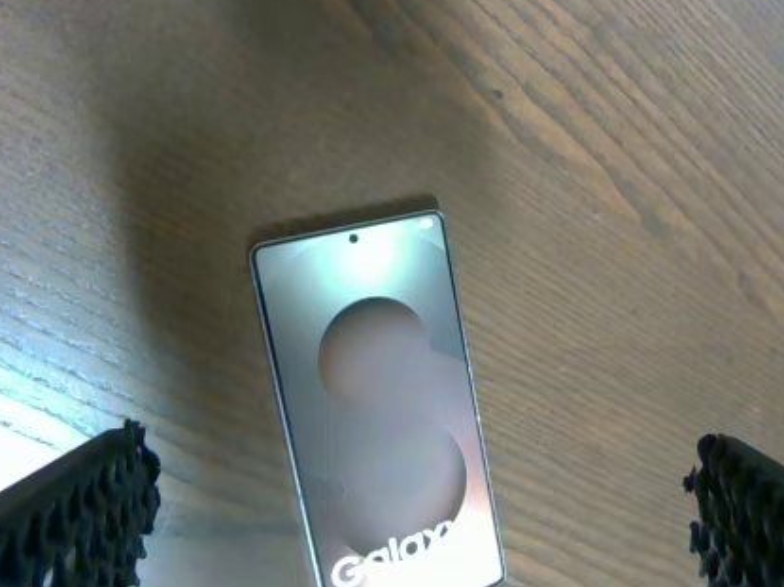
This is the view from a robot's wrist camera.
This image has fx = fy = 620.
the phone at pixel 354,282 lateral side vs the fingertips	Left
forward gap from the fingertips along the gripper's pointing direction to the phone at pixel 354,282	0.133 metres
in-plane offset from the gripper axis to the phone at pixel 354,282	Left 0.031 metres, down 0.040 metres
